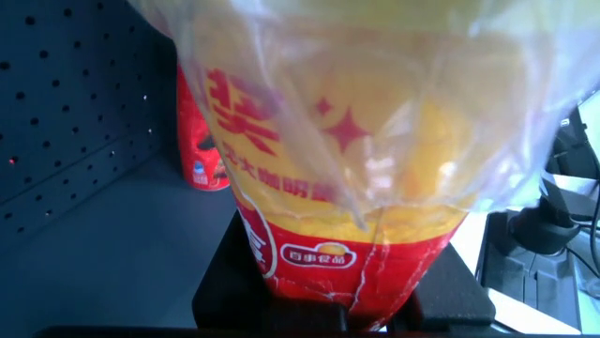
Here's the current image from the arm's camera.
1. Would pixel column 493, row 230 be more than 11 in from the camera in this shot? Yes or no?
Yes
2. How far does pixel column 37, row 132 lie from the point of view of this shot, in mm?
259 mm
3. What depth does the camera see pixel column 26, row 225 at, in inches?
11.3 in
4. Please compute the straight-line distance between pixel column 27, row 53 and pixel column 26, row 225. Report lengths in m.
0.159 m
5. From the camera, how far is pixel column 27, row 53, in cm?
22.5 cm
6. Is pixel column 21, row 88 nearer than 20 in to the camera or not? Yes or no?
Yes
